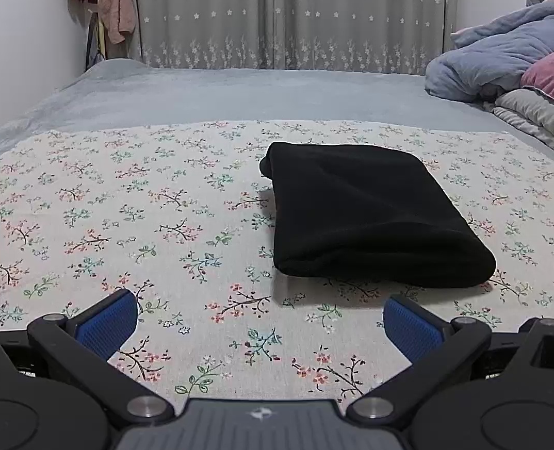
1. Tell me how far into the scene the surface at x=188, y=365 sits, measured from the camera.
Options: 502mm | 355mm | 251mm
251mm
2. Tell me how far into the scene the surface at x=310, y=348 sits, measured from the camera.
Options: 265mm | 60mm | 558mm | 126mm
265mm
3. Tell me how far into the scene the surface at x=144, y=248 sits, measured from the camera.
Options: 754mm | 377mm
377mm
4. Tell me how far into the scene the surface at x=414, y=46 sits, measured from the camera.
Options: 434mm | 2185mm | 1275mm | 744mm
2185mm
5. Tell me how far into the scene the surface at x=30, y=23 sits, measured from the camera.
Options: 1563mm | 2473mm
1563mm
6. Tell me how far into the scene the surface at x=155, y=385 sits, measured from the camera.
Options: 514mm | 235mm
235mm
